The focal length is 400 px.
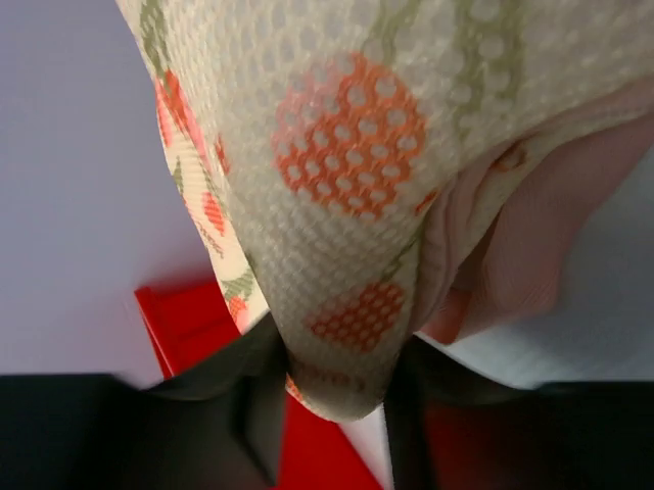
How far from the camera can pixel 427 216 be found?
0.073 m

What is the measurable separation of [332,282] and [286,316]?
18mm

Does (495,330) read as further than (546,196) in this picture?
Yes

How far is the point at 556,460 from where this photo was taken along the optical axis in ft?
0.109

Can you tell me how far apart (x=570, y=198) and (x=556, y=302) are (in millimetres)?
32

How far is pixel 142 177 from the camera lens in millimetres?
244

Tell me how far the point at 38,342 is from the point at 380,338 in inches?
12.34

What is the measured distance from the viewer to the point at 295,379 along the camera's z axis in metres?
0.112

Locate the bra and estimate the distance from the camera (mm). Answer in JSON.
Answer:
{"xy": [531, 245], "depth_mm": 101}

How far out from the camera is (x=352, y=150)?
62mm

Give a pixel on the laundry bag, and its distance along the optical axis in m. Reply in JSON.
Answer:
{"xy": [347, 153], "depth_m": 0.063}

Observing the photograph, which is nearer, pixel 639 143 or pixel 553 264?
pixel 639 143

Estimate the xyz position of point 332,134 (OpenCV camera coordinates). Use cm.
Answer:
(0.0, -1.8, 6.1)

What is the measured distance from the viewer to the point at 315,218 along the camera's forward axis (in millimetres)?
71

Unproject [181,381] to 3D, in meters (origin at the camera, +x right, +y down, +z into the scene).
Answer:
(-0.030, 0.025, 0.078)

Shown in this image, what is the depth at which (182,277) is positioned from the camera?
0.322 metres

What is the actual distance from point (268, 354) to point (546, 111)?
7.5 cm

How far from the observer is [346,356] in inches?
3.74

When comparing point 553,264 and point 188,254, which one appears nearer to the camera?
point 553,264
